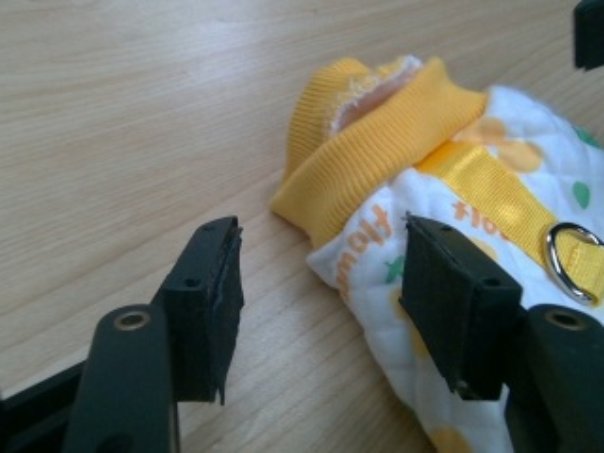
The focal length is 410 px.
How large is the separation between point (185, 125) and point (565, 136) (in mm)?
136

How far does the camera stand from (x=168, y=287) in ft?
0.232

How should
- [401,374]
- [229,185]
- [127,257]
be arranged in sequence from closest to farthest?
[401,374]
[127,257]
[229,185]

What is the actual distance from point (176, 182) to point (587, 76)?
9.99 inches

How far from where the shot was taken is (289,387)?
0.407 ft

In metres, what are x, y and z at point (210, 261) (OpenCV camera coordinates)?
(-0.018, 0.007, 0.079)

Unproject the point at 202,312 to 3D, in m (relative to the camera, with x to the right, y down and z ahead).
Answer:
(-0.017, 0.015, 0.070)

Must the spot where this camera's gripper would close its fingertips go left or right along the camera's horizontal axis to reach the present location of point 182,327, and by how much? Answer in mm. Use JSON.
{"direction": "left", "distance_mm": 25}

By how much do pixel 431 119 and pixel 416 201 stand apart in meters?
0.027

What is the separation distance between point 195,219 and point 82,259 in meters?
0.040

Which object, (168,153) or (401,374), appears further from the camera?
(168,153)

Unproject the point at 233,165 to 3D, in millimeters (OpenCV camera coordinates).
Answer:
(-28, -25, 164)

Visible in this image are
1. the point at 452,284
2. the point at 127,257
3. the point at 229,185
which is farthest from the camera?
the point at 229,185

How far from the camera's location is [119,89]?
6.81 inches

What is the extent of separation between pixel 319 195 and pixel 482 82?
0.517 feet

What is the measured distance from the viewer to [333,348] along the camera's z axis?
0.134 meters

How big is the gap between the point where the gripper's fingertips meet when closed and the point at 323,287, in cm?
3.4

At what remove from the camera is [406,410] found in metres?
0.128

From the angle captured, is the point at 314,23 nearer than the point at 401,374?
No

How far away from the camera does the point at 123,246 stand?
0.448ft

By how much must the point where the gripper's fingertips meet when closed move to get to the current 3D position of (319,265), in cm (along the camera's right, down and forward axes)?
(0.2, 0.5, 1.8)

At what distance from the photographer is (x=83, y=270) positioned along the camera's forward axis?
129 mm

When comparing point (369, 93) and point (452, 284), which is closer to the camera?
point (452, 284)

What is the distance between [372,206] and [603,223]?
2.70 inches

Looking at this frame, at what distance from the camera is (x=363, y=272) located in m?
0.113

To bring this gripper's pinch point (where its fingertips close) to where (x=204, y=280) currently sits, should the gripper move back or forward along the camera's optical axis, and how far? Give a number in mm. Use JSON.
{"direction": "back", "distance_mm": 41}

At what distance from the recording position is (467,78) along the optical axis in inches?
9.04
